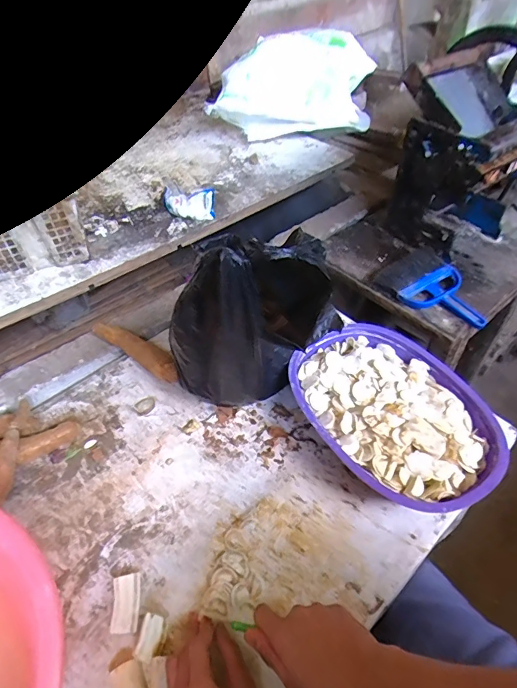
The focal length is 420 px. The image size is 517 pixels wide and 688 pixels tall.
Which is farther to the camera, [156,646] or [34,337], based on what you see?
[34,337]

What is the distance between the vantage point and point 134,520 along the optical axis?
0.549 meters

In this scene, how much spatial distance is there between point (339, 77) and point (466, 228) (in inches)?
26.86

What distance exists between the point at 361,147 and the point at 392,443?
1452mm

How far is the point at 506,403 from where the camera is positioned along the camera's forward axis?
4.577 feet

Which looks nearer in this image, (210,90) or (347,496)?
(347,496)

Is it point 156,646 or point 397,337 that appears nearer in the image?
point 156,646

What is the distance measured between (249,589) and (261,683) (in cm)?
8.5

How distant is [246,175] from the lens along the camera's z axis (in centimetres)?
115.1

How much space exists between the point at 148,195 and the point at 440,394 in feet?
2.833

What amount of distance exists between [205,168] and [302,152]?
0.941 ft

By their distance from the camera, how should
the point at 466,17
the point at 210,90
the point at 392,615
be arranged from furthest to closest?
the point at 210,90, the point at 466,17, the point at 392,615

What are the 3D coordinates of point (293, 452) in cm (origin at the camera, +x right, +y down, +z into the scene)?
(5.0, 15.6, 60.4)

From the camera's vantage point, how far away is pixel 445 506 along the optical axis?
469 millimetres

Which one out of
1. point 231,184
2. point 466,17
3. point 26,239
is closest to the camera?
point 26,239

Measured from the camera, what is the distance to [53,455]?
0.623m

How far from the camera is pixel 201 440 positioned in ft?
2.055

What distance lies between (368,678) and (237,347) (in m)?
0.335

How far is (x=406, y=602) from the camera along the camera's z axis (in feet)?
1.662

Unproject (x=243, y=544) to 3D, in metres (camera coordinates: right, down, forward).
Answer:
(-0.018, 0.247, 0.517)

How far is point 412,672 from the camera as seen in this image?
33.5 cm

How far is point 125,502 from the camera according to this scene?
56.7cm

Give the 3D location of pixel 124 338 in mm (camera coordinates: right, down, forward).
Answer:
(-232, -9, 727)
